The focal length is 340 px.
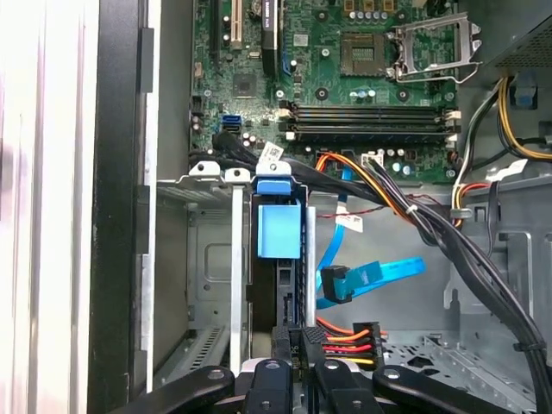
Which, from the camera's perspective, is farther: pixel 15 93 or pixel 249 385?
pixel 15 93

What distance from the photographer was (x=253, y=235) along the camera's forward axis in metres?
0.174

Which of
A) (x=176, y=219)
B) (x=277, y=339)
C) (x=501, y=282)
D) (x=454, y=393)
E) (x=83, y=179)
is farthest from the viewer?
(x=83, y=179)

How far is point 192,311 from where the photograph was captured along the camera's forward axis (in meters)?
0.319

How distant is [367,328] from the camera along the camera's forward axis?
0.584 feet

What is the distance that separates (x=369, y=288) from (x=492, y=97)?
22.4 cm

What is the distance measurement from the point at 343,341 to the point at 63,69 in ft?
1.184

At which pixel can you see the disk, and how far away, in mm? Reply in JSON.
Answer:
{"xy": [280, 260], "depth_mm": 173}

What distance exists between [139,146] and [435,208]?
0.874 ft

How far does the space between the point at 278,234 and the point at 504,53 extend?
0.242 m

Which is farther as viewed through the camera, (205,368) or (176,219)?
(176,219)

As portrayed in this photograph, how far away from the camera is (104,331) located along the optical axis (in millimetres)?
151

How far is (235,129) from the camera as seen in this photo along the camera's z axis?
0.307m

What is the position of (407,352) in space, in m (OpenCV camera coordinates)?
(0.116, 0.123, 0.295)

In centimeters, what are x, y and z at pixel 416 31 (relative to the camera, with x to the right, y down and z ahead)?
(13.2, -16.7, 31.6)

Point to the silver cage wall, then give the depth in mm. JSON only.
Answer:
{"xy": [235, 268], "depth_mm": 172}

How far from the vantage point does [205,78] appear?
315 millimetres

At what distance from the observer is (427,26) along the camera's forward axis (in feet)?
1.008

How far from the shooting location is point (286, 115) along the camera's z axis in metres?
0.295

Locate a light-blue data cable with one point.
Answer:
[371, 278]
